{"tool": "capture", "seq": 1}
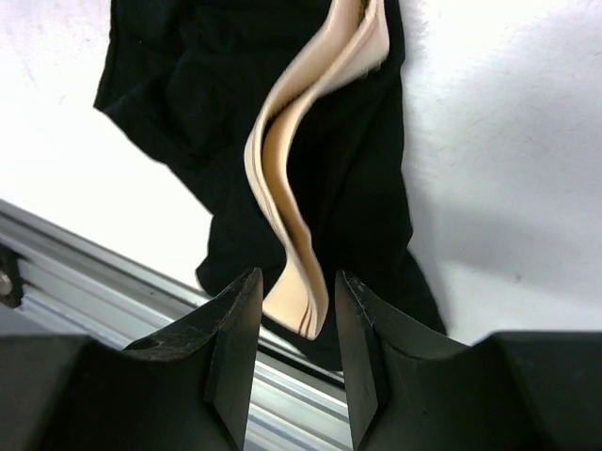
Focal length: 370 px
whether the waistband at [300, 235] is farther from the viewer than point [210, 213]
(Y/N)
N
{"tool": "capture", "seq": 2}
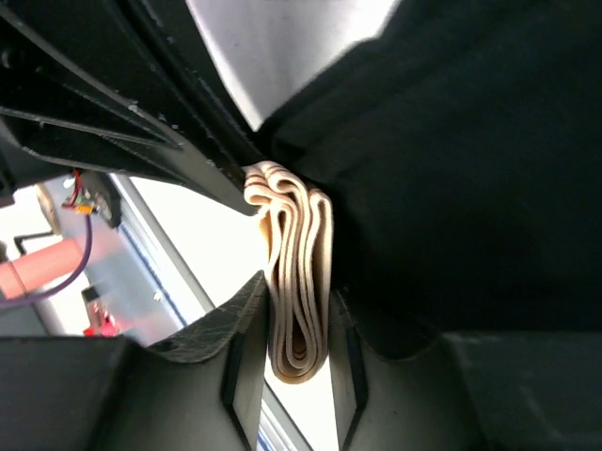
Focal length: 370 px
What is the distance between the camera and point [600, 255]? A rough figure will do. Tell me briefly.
Roughly 8 cm from the viewpoint.
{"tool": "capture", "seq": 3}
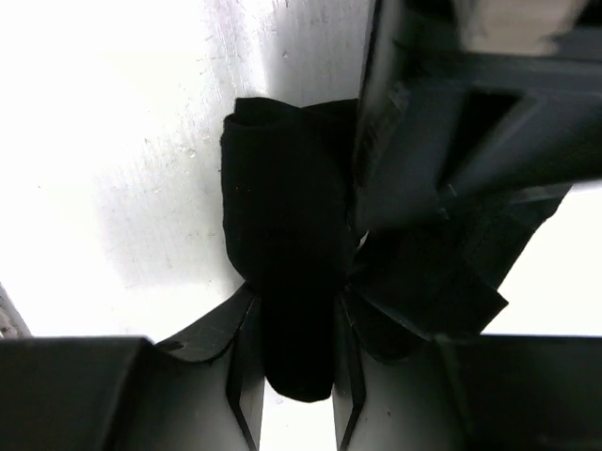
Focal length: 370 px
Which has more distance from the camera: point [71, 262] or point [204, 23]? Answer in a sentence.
The farther one is point [71, 262].
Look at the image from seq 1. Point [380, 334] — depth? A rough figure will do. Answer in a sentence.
It's 8 cm away.
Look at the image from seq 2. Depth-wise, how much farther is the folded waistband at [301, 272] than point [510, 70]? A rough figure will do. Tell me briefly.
By about 5 cm.
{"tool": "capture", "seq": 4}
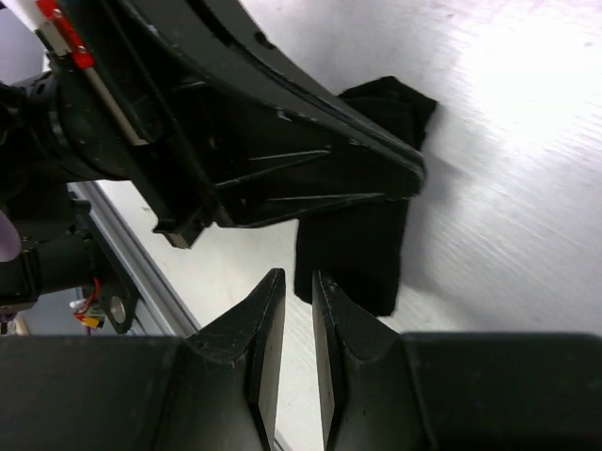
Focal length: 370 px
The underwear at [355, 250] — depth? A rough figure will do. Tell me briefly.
Roughly 17 cm.
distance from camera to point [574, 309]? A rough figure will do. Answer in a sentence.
It's 14 cm away.
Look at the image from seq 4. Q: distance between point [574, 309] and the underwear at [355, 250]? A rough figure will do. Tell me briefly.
9 cm
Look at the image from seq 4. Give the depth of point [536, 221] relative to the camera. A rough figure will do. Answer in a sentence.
It's about 15 cm away.
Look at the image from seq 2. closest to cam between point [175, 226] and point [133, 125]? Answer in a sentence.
Point [133, 125] is closer to the camera.
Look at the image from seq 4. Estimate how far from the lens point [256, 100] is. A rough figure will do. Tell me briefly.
About 12 cm.
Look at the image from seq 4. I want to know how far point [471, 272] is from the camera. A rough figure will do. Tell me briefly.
16 cm from the camera.
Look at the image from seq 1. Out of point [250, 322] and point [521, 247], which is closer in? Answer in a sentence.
Point [250, 322] is closer.
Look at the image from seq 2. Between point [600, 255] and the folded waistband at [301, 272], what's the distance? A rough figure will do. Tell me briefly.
Somewhere around 8 cm.
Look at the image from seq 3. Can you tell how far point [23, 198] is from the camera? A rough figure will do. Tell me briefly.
Looks like 12 cm.
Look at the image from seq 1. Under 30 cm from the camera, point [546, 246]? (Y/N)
Y
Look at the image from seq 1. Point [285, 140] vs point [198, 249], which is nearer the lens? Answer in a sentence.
Point [285, 140] is closest.
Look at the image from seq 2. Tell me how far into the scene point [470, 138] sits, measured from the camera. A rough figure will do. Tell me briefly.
Somewhere near 9 cm.
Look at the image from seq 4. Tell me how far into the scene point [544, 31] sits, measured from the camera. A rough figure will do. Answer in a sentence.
The depth is 14 cm.
